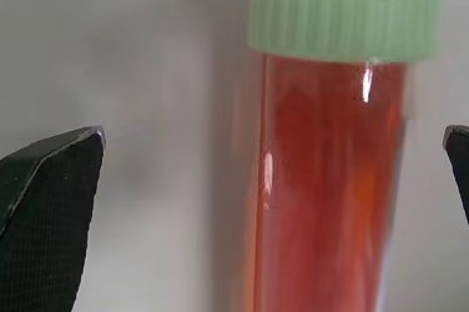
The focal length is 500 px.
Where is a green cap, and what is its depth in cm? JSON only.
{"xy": [332, 21], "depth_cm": 8.8}
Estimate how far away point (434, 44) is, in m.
0.10
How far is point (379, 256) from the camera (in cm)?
11.1
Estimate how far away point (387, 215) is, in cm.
11.0
